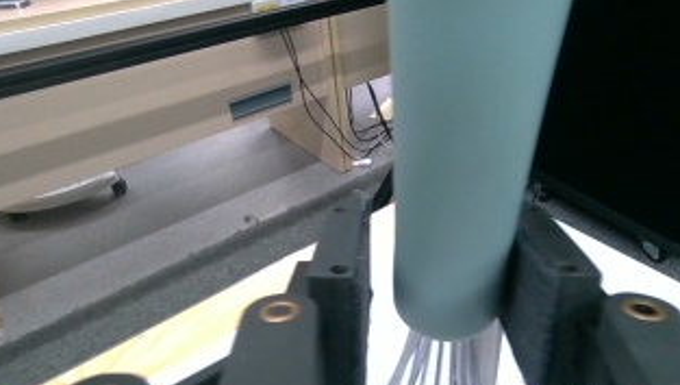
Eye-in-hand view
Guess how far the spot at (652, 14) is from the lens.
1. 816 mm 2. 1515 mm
1. 816 mm
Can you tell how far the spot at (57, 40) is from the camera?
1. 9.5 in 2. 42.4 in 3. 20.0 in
2. 42.4 in
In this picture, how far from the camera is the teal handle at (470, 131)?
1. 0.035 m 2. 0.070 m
2. 0.070 m
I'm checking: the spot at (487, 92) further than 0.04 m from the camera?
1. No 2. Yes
2. Yes
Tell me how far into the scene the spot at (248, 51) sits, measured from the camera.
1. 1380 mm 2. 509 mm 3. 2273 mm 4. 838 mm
1. 1380 mm
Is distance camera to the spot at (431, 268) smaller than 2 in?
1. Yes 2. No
2. No
